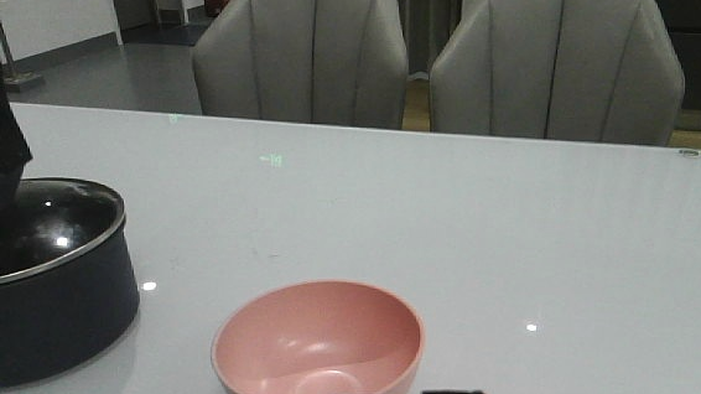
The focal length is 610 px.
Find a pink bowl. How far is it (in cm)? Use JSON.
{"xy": [306, 343], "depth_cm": 44.2}
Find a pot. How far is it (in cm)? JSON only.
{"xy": [69, 299], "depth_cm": 41.2}
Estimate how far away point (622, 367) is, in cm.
45.0
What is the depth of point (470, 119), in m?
1.234
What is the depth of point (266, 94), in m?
1.390
